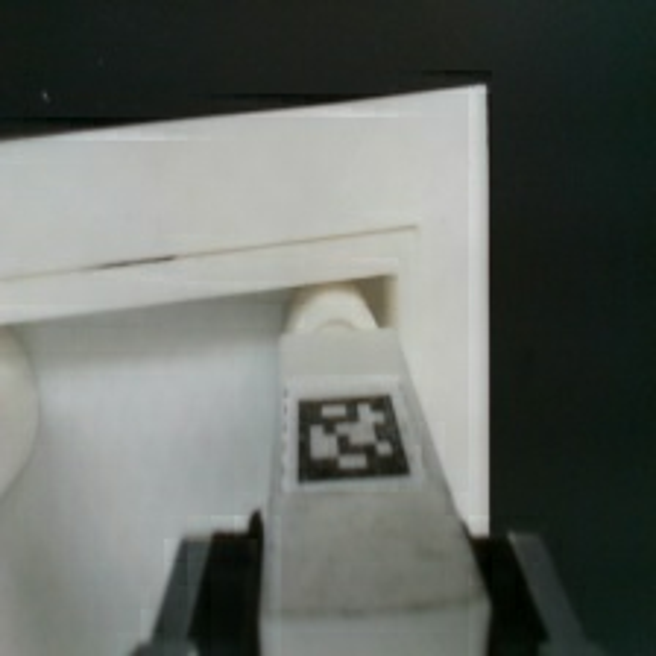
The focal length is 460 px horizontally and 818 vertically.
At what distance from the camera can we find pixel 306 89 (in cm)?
15.5

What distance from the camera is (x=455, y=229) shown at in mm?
135

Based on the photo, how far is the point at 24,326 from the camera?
15.5cm

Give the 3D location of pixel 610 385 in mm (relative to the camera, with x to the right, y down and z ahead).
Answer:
(104, 13, 174)

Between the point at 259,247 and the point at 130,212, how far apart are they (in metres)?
0.035

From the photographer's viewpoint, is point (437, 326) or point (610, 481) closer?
point (437, 326)

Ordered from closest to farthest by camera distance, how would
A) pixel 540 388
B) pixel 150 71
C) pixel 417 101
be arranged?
pixel 417 101 → pixel 150 71 → pixel 540 388

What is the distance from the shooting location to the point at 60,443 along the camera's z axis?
0.528 feet

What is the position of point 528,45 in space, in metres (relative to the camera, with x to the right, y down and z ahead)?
(0.067, -0.053, 0.158)

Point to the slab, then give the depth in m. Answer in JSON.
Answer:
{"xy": [177, 235], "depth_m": 0.129}

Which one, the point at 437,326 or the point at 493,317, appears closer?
the point at 437,326

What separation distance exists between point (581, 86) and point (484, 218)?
0.185 feet

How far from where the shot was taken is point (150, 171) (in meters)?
0.127

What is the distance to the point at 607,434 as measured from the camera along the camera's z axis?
17.6 cm

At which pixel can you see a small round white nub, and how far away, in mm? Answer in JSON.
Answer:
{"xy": [338, 303], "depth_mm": 138}

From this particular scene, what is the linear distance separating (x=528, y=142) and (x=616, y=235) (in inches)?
1.53

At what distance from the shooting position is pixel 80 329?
157 millimetres

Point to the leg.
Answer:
(355, 440)

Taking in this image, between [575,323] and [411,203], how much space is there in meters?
0.078

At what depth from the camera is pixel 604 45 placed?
160 mm
